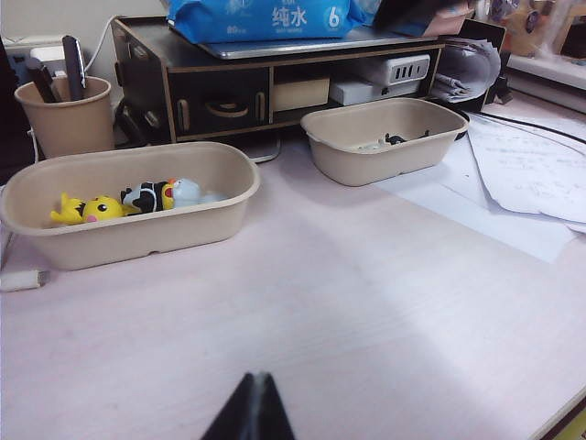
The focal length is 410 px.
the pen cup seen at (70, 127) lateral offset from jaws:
left by 18.6 cm
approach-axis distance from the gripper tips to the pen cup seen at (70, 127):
27.7 cm
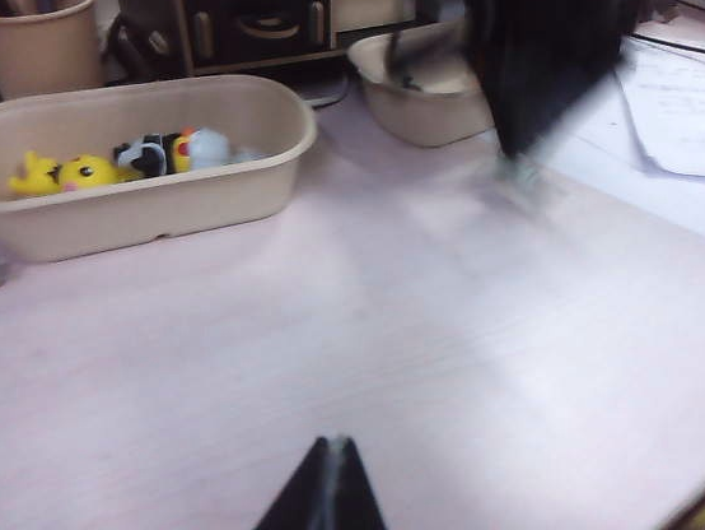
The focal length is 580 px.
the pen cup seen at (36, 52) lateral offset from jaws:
left by 19.6 cm
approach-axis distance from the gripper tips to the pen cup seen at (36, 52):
26.9 cm
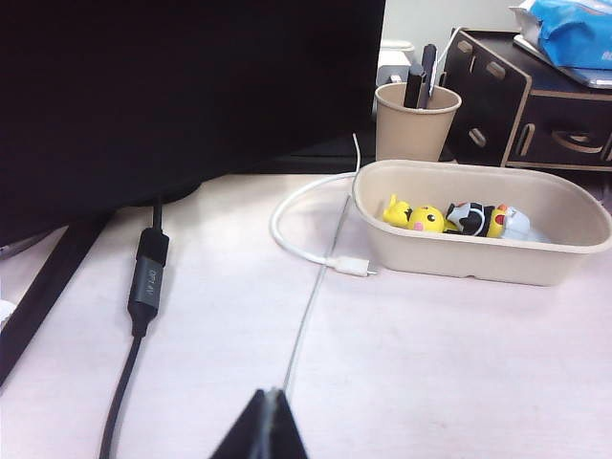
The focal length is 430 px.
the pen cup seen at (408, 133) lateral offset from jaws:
right by 8.8 cm
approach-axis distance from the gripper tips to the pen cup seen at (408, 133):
30.6 cm
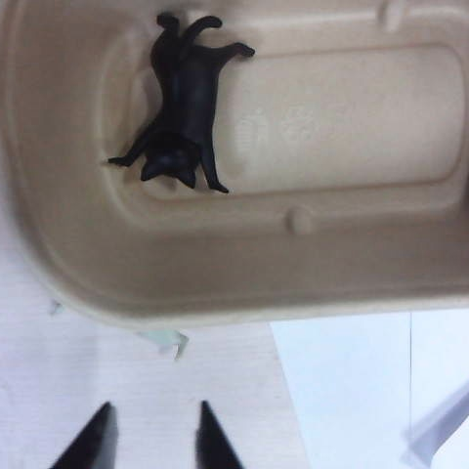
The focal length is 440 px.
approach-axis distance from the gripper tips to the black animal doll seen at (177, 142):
8.6 cm
